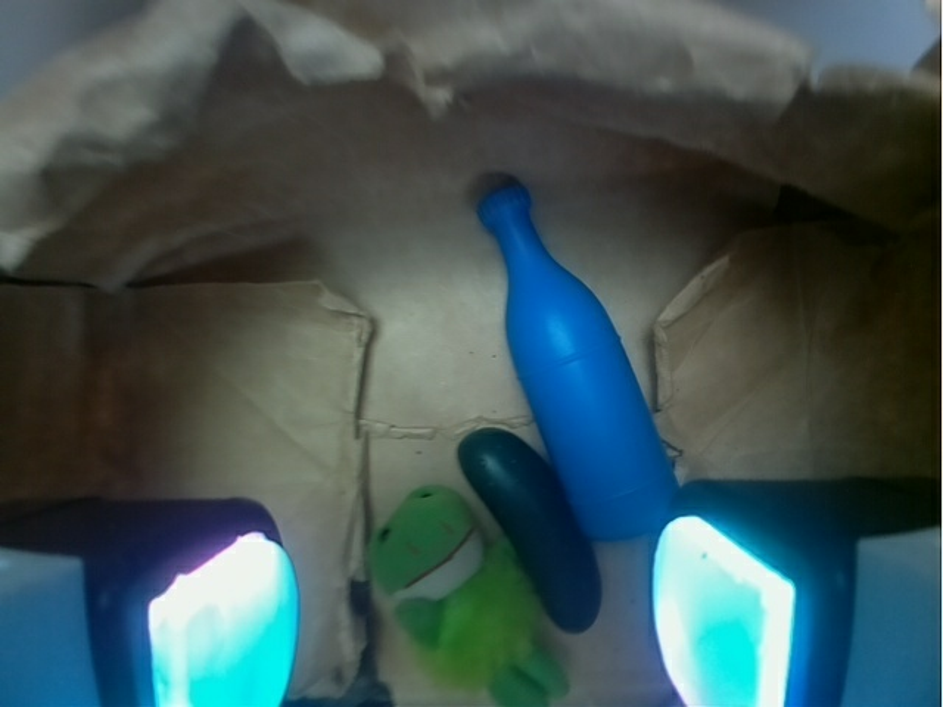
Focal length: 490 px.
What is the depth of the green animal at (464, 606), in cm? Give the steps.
Actual size ≈ 3.8 cm
Edges: (412, 637), (523, 573)
Size in the image = √((523 - 412)² + (637 - 573)²) = 128 px
Distance = focal length · actual size / size in the image = 490 · 3.8 / 128 = 14.5 cm
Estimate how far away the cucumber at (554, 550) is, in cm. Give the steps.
Actual size ≈ 6.9 cm
Edges: (483, 429), (595, 618)
Size in the image = √((595 - 483)² + (618 - 429)²) = 220 px
Distance = focal length · actual size / size in the image = 490 · 6.9 / 220 = 15.4 cm
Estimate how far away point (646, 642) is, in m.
0.162
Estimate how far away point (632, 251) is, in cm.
16.0
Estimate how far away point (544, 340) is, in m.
0.142
